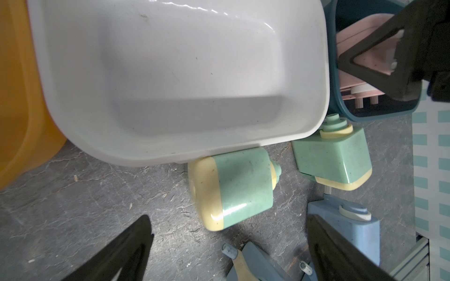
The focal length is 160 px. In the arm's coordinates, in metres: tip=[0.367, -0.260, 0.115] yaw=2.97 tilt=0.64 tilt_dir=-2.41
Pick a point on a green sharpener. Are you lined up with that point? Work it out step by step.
Green sharpener: pixel (233, 187)
Spot straight below the gripper: (214, 210)
Offset right in the image ≈ 0.014 m
Offset up in the image ≈ 0.015 m
Image right, in the arm's axes = (cos(yaw), sin(yaw)) = (cos(2.97), sin(2.97)) = (-0.985, 0.171)
Image up, in the arm's axes = (-sin(yaw), cos(yaw)) = (-0.171, -0.985)
Move = offset right · image right + offset up · image up = 0.014 · (-0.985, 0.171) + 0.015 · (-0.171, -0.985) = (-0.016, -0.012) m
Target = tip + move = (0.367, -0.260) + (-0.016, -0.012) = (0.351, -0.272) m
Length of the move = √((-0.016)² + (-0.012)²) = 0.02000 m
Lined up (within 0.02 m)? 0.02000 ≥ 0.02, so no
